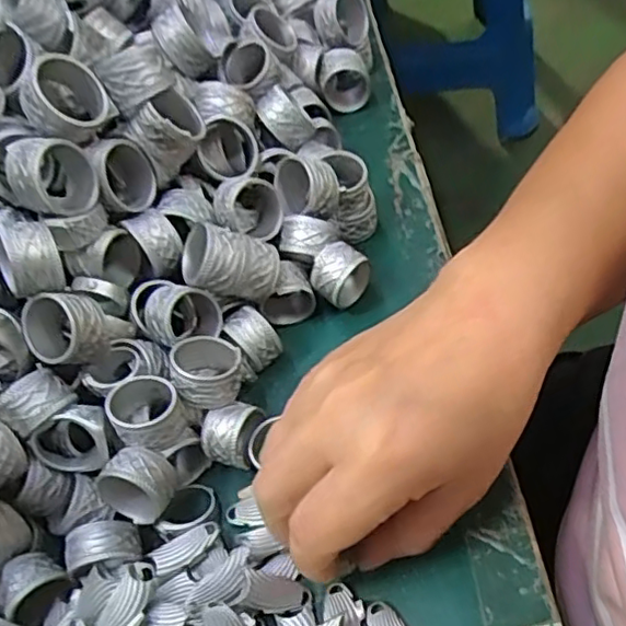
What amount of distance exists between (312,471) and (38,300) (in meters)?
0.137

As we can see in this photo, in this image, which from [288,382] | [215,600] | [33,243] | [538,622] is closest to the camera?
[538,622]

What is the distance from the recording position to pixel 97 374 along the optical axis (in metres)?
0.303

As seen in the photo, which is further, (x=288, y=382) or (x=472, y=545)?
(x=288, y=382)

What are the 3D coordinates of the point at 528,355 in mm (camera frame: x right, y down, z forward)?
(76, 14, 223)

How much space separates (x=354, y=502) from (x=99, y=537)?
0.387ft

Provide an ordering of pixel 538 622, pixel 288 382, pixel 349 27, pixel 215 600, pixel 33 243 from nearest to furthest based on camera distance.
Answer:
pixel 538 622
pixel 215 600
pixel 33 243
pixel 288 382
pixel 349 27

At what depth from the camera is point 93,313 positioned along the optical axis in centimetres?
29.3

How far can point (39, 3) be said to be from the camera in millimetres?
333

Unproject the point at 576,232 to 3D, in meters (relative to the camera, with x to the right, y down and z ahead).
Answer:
(0.102, -0.031, 0.252)

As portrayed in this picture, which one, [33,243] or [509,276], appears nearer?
[509,276]

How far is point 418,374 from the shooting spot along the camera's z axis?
8.49 inches

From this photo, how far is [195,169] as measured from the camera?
347 mm

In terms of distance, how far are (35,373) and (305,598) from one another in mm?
138

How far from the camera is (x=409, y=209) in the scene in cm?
36.7

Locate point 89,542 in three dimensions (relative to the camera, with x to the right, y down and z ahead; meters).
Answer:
(-0.086, 0.092, 0.266)

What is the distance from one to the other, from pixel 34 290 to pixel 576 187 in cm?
21.8

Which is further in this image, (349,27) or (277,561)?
(349,27)

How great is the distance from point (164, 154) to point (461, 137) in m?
1.076

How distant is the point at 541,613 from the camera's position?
22.4 centimetres

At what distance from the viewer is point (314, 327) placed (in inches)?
13.32

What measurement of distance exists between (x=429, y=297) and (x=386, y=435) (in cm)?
6.7

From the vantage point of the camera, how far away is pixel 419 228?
360mm
